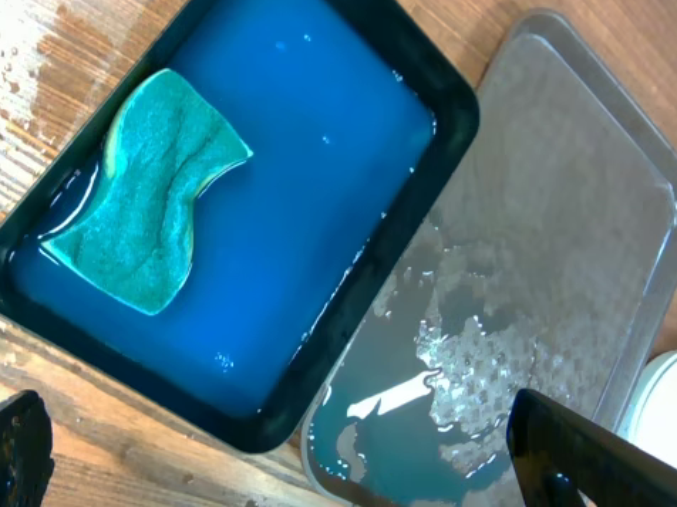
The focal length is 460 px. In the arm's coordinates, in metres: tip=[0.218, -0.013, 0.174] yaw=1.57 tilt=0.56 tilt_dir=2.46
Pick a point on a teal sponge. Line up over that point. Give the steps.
Teal sponge: pixel (154, 188)
Where the gripper would land: (163, 305)
Gap right in the image ≈ -0.007 m
Gap up in the image ≈ 0.062 m
Image right, in the arm's axes = (cos(yaw), sin(yaw)) = (cos(1.57), sin(1.57)) = (0.001, 1.000)
Image up, in the arm's axes = (-sin(yaw), cos(yaw)) = (-1.000, 0.001)
Move = gap right * image right + gap up * image up = -0.007 * (0.001, 1.000) + 0.062 * (-1.000, 0.001) = (-0.062, -0.007) m
New position = tip + move = (0.218, -0.013) + (-0.062, -0.007) = (0.156, -0.020) m
Distance to move = sqrt((-0.062)^2 + (-0.007)^2) = 0.062 m
Lined up before the move (within 0.02 m)? 0.062 >= 0.02, so no
